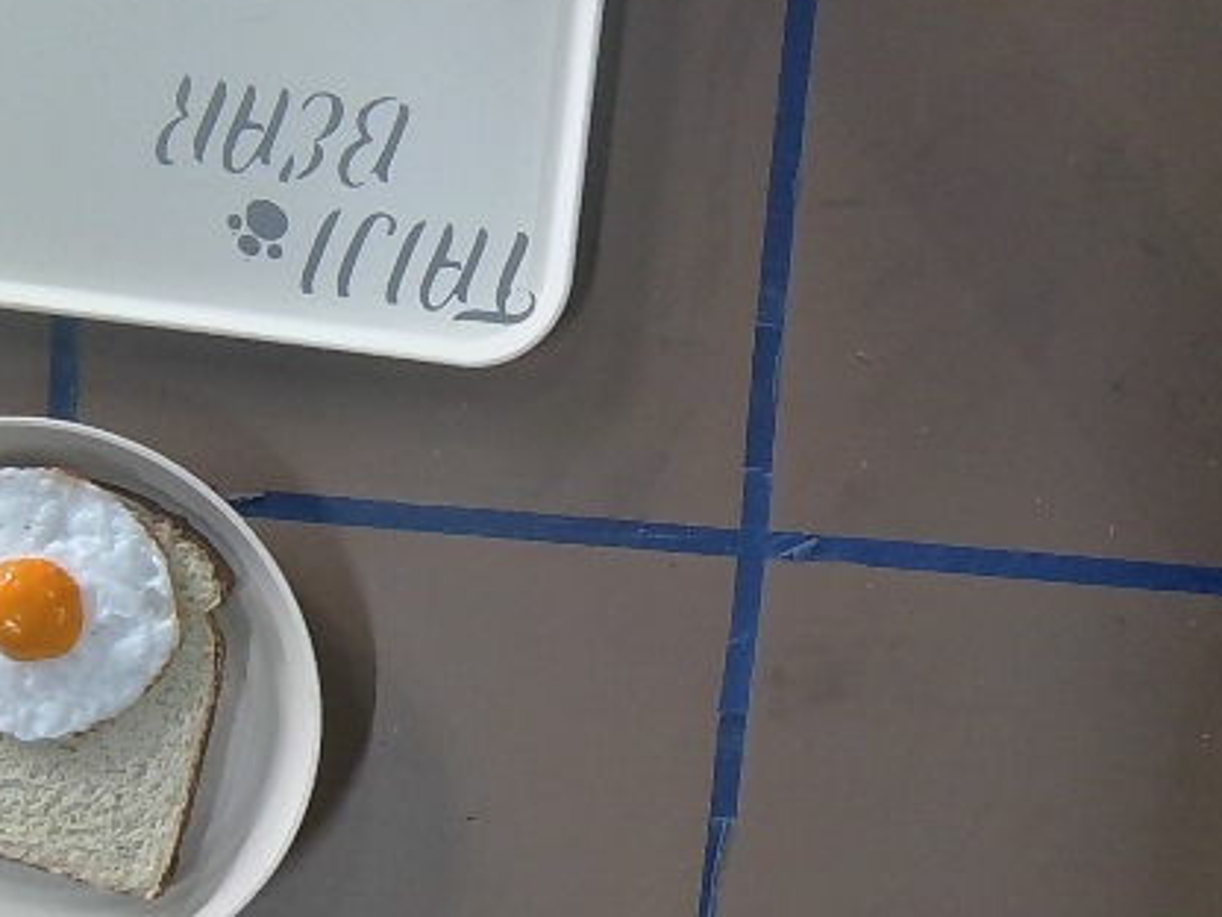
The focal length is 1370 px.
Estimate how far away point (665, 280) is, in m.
0.473
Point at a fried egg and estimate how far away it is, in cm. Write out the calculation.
Location: (33, 583)
Edges: (11, 468), (64, 733)
Apparent span = sqrt((64 - 11)^2 + (733 - 468)^2) = 270 px
Real span ≈ 9.1 cm
Distance = focal length * real span / apparent span = 1370 * 9.1 / 270 = 46.2 cm
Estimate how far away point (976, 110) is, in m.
0.467
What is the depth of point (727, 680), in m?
0.494
